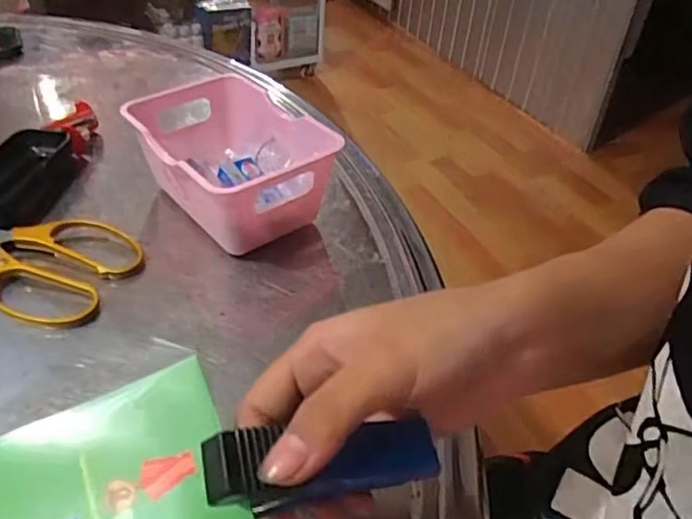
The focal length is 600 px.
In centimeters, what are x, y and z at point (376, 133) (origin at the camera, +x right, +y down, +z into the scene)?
(10.4, -44.9, 209.8)

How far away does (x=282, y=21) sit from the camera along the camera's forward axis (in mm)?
2084

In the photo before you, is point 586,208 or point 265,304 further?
point 586,208

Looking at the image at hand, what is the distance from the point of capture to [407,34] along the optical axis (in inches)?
107.59

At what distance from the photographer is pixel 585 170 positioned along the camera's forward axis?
1.813 m

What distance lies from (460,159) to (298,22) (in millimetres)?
807

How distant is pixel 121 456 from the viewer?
0.728 ft

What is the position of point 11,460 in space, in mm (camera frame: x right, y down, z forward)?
(-123, 73, 218)

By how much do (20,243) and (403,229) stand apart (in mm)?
272

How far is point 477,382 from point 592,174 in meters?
1.748

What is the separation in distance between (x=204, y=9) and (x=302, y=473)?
2.089 metres

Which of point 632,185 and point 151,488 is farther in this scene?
point 632,185

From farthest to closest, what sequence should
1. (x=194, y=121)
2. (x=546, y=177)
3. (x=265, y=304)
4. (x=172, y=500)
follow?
(x=546, y=177)
(x=194, y=121)
(x=265, y=304)
(x=172, y=500)

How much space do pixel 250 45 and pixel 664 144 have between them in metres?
1.404

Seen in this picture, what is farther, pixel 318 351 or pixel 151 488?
pixel 318 351

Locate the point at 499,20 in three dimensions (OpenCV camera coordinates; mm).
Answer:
(692, -1087, 2693)

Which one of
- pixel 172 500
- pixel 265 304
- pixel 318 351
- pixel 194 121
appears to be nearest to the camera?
pixel 172 500

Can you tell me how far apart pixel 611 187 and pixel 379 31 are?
1.366m

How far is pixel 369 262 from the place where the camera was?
416 mm

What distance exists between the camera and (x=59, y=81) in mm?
616

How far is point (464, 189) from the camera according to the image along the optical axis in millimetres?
1803

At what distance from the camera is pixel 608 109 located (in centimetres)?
218.7

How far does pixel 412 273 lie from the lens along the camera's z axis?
0.410 meters
